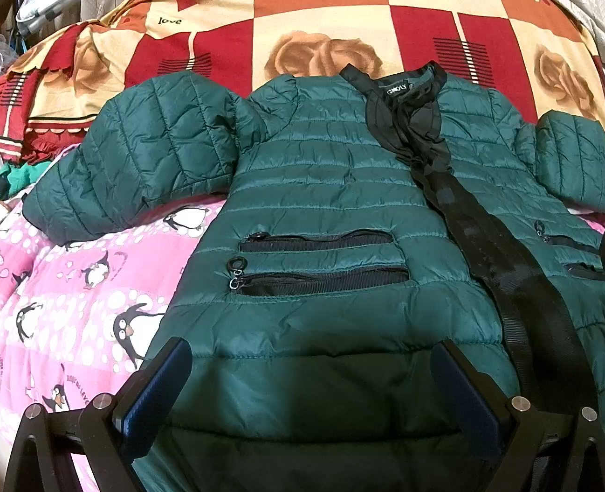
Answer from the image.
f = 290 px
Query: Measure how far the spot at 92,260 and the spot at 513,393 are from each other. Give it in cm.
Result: approx. 37.4 cm
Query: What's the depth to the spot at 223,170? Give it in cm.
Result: approx. 30.8 cm
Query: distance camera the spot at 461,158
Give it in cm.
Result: approx. 34.0 cm
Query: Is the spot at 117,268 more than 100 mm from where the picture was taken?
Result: yep
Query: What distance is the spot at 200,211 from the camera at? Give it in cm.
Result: approx. 30.0 cm
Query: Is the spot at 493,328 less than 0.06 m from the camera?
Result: nope
